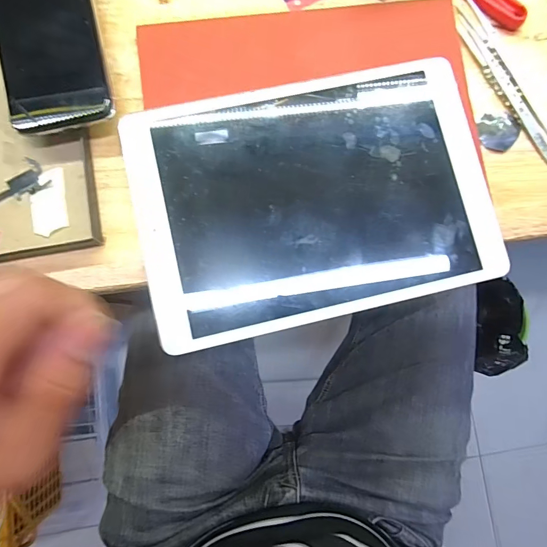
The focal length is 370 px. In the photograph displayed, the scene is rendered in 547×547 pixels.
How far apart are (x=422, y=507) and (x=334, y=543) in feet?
0.43

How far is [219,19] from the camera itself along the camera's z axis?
0.929 ft

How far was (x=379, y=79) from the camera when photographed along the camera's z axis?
0.27m

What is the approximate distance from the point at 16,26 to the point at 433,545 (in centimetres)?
59.4

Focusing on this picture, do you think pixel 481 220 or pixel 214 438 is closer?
pixel 481 220

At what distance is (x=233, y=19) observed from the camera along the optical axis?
0.932 feet

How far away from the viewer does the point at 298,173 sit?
258 mm

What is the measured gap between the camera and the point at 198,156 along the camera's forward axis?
10.18 inches

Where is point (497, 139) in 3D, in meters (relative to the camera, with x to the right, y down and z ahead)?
(0.174, -0.104, 0.273)

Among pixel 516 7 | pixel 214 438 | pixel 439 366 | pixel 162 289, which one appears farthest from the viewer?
pixel 439 366

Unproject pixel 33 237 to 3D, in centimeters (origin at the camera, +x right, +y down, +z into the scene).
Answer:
(-16.5, -2.5, 26.4)

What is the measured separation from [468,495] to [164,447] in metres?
0.90

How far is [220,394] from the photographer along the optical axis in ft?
1.24

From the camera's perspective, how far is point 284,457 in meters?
0.43

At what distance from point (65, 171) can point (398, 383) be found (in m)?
0.39

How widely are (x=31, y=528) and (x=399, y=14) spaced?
88.3 centimetres

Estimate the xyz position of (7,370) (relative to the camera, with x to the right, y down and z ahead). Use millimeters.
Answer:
(-94, 34, 135)

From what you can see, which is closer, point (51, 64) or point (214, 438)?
point (51, 64)

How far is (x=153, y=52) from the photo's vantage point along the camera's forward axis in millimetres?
276

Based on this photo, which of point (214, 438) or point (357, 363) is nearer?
point (214, 438)

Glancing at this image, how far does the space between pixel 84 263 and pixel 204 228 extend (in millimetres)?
90

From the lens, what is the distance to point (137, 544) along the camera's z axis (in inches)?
13.95

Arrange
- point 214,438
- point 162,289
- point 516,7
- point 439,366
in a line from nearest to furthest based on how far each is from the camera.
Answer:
point 162,289, point 516,7, point 214,438, point 439,366
